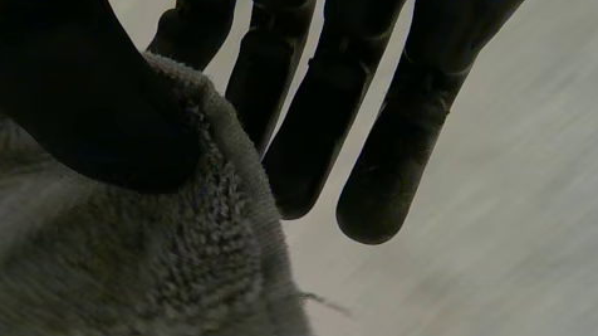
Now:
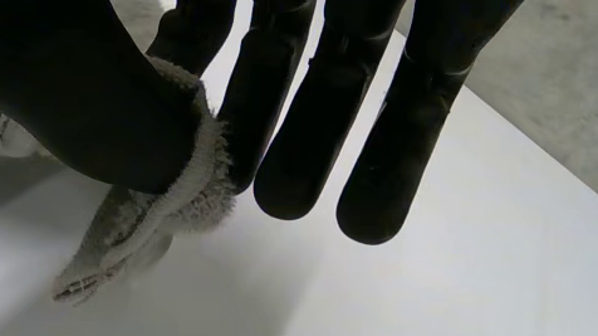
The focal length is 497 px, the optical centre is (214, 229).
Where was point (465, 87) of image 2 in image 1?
out of view
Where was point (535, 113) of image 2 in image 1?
out of view
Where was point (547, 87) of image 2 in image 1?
out of view
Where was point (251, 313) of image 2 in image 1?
out of view
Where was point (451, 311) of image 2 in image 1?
out of view
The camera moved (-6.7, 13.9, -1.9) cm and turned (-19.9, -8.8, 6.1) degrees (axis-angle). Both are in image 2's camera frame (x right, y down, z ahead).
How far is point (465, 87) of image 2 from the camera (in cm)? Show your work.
In image 1: out of view, so can't triangulate
Depth ≈ 57.7 cm
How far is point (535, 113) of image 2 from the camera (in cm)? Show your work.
In image 1: out of view, so can't triangulate
Depth ≈ 56.7 cm
